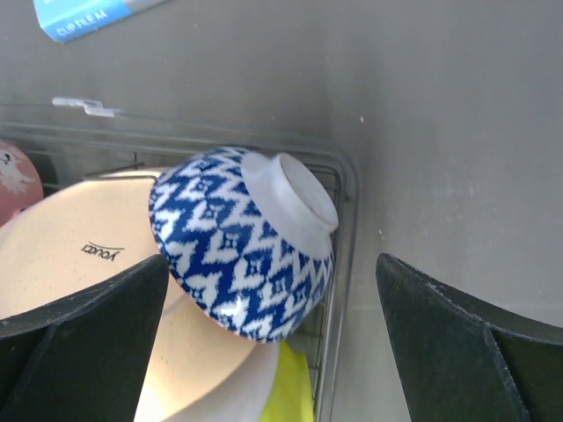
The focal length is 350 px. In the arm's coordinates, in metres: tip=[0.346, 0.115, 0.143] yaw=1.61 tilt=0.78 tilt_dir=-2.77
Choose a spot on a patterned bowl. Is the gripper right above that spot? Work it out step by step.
Patterned bowl: at (243, 220)
Spot straight below the gripper: (276, 258)
Gap right in the image ≈ -0.014 m
Gap up in the image ≈ 0.017 m
Image right, in the arm's axes = (cos(yaw), sin(yaw)) = (cos(1.61), sin(1.61)) = (-0.039, 0.999)
Image up, in the arm's axes = (-sin(yaw), cos(yaw)) = (-0.999, -0.039)
Move = gap right × image right + gap up × image up = -0.014 × (-0.039, 0.999) + 0.017 × (-0.999, -0.039) = (-0.016, -0.015) m
New position = tip + move = (0.346, 0.115) + (-0.016, -0.015) = (0.330, 0.100) m
Length of the move = √((-0.016)² + (-0.015)²) = 0.022 m
Lined up (within 0.02 m)? 0.022 ≥ 0.02, so no
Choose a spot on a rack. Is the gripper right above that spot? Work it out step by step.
Rack: at (98, 145)
Spot straight below the gripper: (276, 258)
Gap right in the image ≈ -0.217 m
Gap up in the image ≈ 0.059 m
Image right, in the arm's axes = (cos(yaw), sin(yaw)) = (cos(1.61), sin(1.61)) = (-0.039, 0.999)
Image up, in the arm's axes = (-sin(yaw), cos(yaw)) = (-0.999, -0.039)
Move = gap right × image right + gap up × image up = -0.217 × (-0.039, 0.999) + 0.059 × (-0.999, -0.039) = (-0.050, -0.219) m
New position = tip + move = (0.346, 0.115) + (-0.050, -0.219) = (0.296, -0.104) m
Length of the move = √((-0.050)² + (-0.219)²) = 0.225 m
Lined up (within 0.02 m)? 0.225 ≥ 0.02, so no
